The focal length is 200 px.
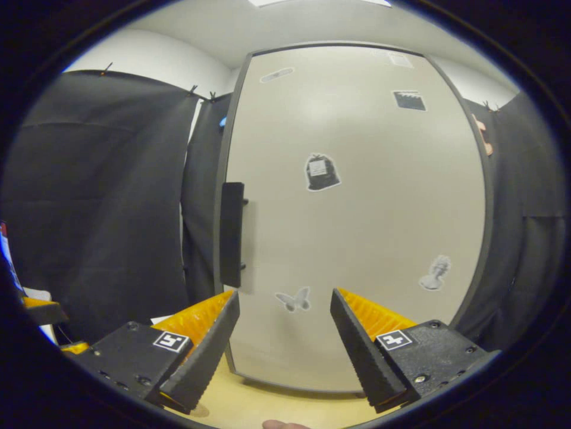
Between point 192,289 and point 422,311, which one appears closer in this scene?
point 422,311

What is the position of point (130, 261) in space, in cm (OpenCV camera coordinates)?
(-71.5, 24.0, 64.1)

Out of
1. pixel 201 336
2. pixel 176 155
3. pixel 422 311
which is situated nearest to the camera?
pixel 201 336

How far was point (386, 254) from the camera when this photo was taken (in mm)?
194

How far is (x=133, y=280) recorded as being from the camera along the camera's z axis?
63.8 cm

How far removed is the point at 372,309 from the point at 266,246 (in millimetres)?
168

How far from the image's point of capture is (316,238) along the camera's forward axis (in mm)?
224

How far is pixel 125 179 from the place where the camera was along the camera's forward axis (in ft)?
2.213

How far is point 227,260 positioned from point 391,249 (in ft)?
0.645

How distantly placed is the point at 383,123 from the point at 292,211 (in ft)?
0.582

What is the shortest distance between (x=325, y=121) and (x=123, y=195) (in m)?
0.938

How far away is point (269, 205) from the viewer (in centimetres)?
24.6

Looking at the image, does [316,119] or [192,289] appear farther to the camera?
[192,289]

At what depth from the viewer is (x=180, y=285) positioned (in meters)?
0.879

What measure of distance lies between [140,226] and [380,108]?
0.980m

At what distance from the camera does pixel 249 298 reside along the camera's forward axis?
0.255 metres

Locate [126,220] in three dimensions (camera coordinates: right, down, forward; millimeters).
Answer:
(-724, 26, 651)

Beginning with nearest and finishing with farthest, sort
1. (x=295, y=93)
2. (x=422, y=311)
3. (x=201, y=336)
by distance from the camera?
1. (x=201, y=336)
2. (x=422, y=311)
3. (x=295, y=93)

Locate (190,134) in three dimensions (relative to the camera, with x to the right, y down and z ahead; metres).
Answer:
(-0.554, -0.536, 0.938)

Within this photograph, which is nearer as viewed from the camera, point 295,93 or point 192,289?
point 295,93

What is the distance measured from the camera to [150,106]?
0.687 m

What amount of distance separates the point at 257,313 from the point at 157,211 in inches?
32.33

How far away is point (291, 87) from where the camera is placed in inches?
9.40
